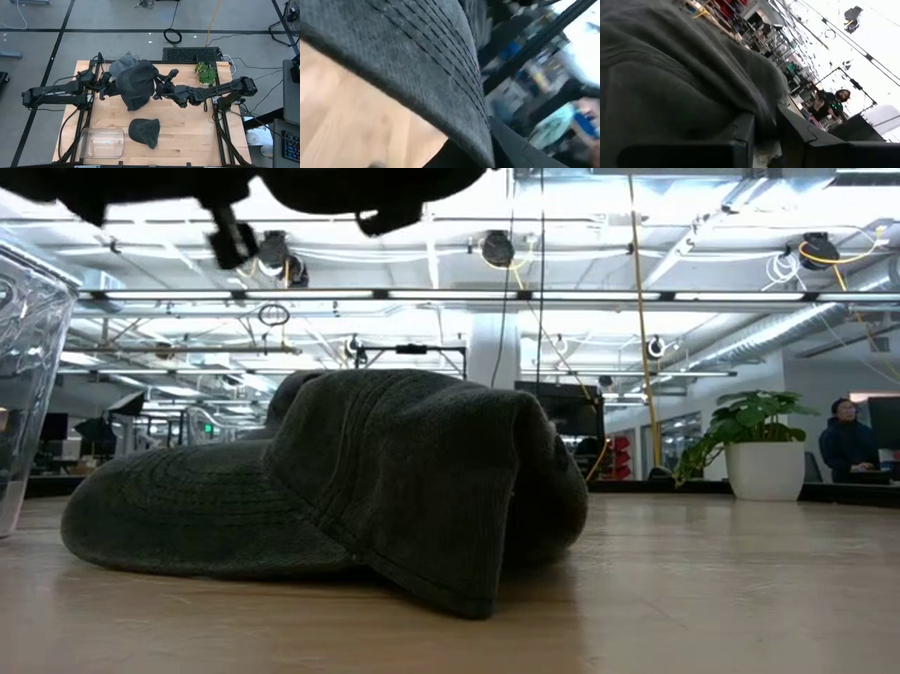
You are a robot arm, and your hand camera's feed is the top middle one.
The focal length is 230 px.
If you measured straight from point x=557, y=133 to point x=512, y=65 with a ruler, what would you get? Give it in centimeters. 184.7 cm
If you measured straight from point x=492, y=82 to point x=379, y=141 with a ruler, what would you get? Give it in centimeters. 43.4 cm
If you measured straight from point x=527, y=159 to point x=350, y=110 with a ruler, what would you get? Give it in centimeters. 48.6 cm
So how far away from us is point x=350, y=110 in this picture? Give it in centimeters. 48.8 cm
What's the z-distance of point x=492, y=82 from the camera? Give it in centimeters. 78.0 cm
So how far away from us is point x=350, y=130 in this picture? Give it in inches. 17.7 in
